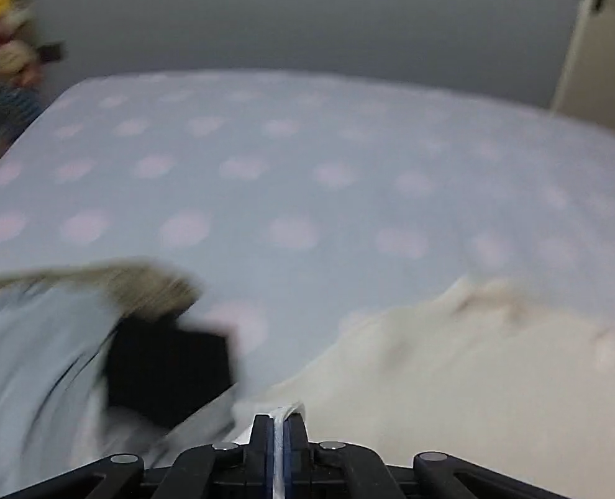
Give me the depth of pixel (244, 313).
About 51 centimeters.
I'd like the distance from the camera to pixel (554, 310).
About 55 centimeters.
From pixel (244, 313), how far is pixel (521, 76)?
About 185 centimeters.
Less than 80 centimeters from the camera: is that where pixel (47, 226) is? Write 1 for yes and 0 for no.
1
